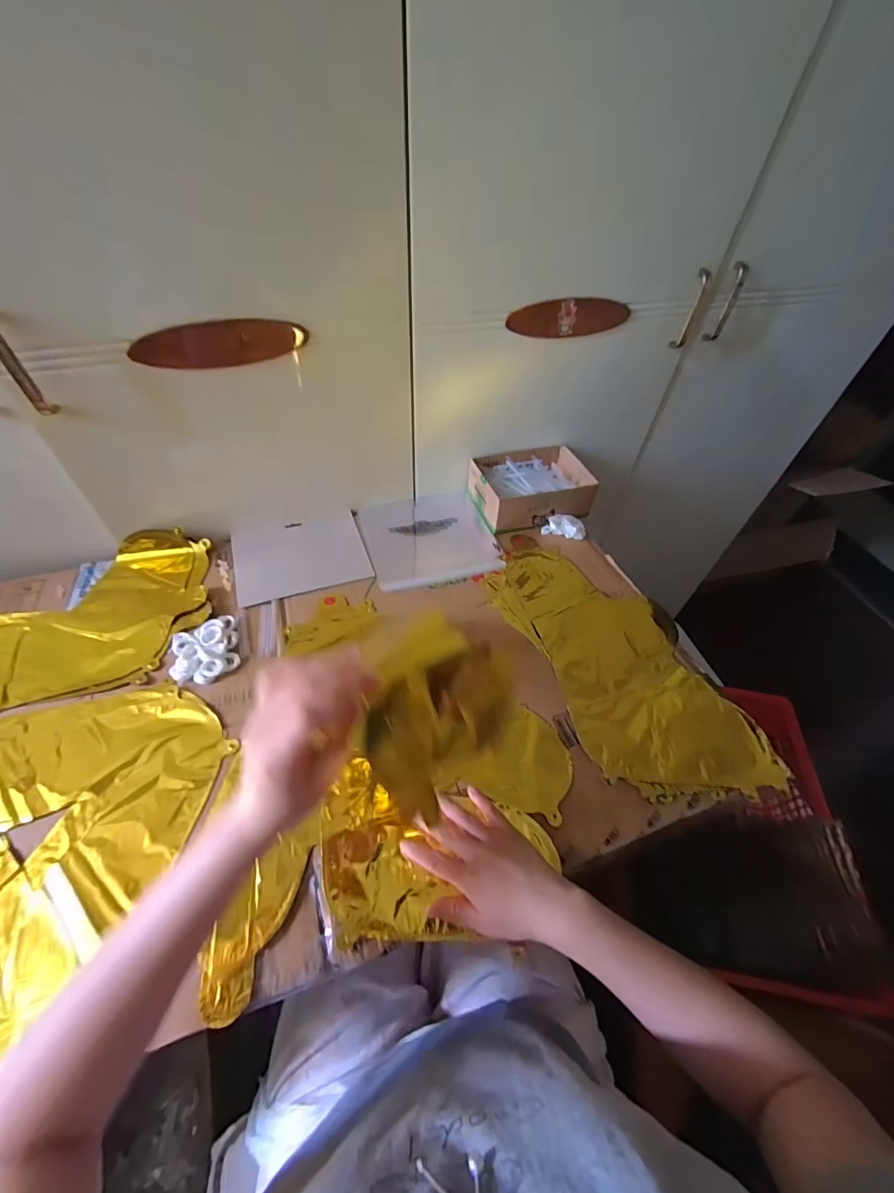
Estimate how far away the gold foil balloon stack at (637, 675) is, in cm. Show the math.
Edge pixels: (511, 558), (719, 795)
Actual span ≈ 41.1 cm
Apparent span = sqrt((719 - 511)^2 + (795 - 558)^2) = 315 px
Focal length ≈ 440 px
Depth = focal length * actual span / apparent span = 440 * 41.1 / 315 = 57.4 cm
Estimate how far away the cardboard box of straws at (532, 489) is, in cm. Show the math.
Edge pixels: (472, 498), (595, 477)
Actual span ≈ 21.3 cm
Apparent span = sqrt((595 - 472)^2 + (498 - 477)^2) = 125 px
Depth = focal length * actual span / apparent span = 440 * 21.3 / 125 = 75.0 cm
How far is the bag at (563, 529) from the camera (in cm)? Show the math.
Edge pixels: (541, 527), (586, 534)
Actual span ≈ 7.5 cm
Apparent span = sqrt((586 - 541)^2 + (534 - 527)^2) = 46 px
Depth = focal length * actual span / apparent span = 440 * 7.5 / 46 = 71.7 cm
